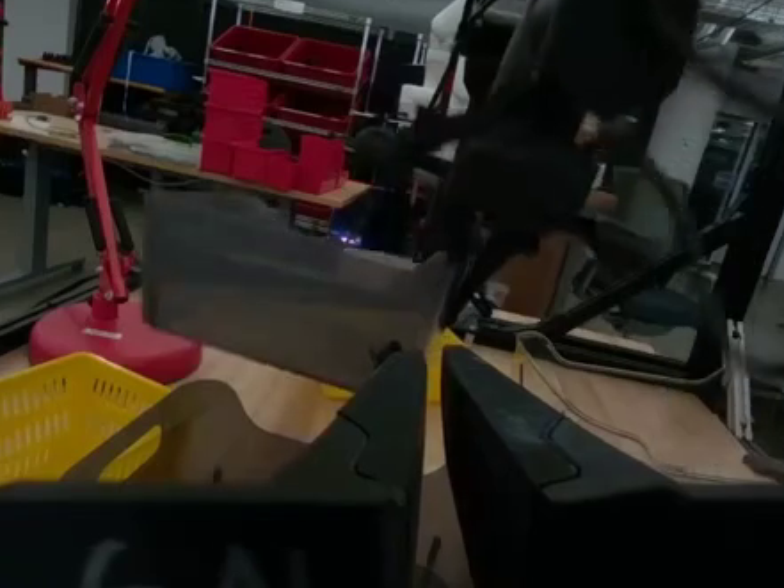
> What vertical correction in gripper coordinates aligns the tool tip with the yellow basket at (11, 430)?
down by 16.5cm
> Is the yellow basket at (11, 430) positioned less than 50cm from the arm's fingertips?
yep
